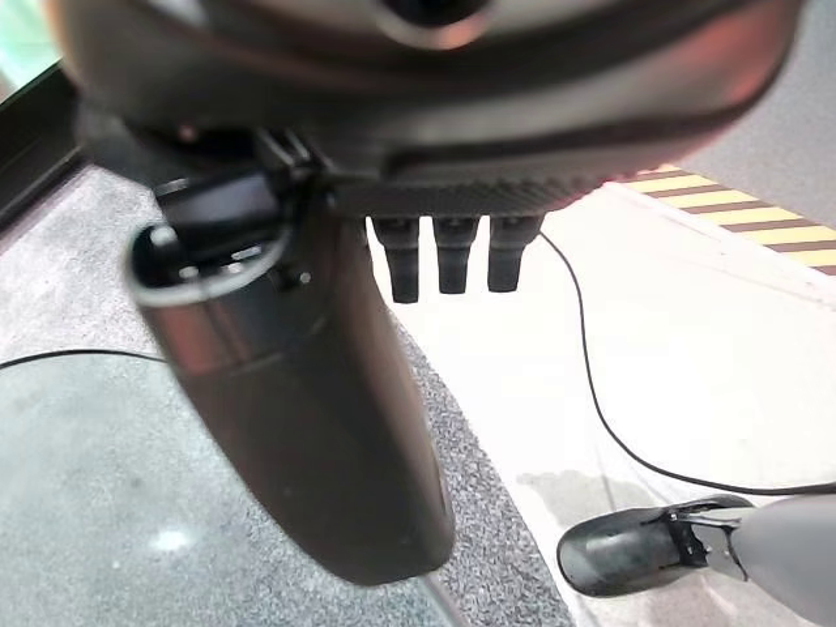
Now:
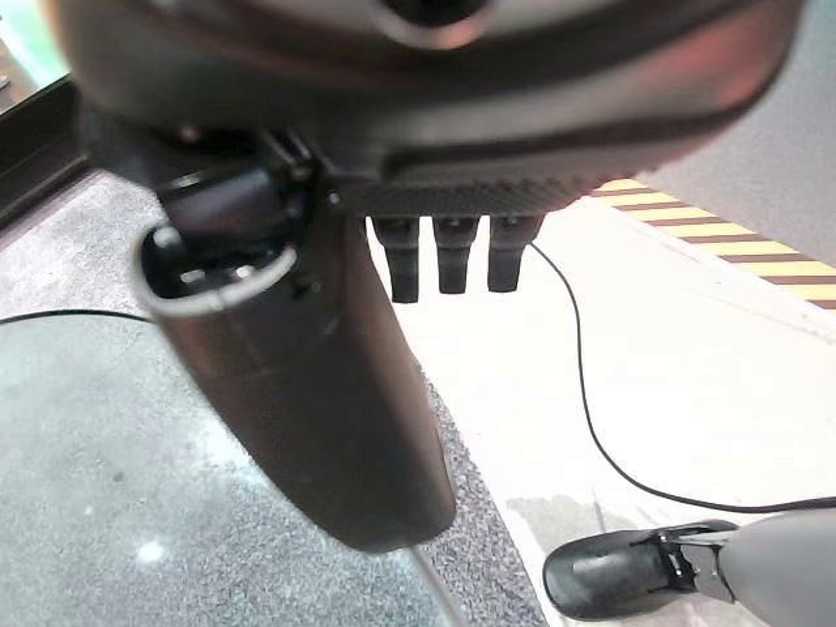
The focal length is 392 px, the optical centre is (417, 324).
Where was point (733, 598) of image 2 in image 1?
[746, 577]
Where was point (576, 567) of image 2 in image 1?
[589, 547]
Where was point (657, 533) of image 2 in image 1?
[667, 511]
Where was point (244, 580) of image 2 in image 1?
[268, 576]
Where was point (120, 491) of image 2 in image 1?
[139, 497]
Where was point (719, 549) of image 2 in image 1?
[731, 530]
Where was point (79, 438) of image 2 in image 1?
[93, 447]
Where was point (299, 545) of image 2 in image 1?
hidden
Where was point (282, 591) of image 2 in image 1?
[306, 584]
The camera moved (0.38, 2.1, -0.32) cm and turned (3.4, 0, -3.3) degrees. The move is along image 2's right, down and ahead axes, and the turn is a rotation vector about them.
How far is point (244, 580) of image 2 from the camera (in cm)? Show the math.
In image 1: (268, 576)
Lens distortion: small
Without the rotation = (268, 576) rotated by (-3.4, 0, 3.3) degrees = (246, 601)
Disparity in y = 601 - 580 = 21 px
Pixels from centre = 601 - 324 = 277 px
Depth = (focal length * move down - pixels from centre * move ahead) / disparity = (392 * 2.1 - 277 * (-0.32)) / 21 = (823.2 - (-88.64)) / 21 = 911.84 / 21 = 43.4 cm
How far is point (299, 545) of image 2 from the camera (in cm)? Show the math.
In image 1: hidden, so can't triangulate
Depth ≈ 44.7 cm
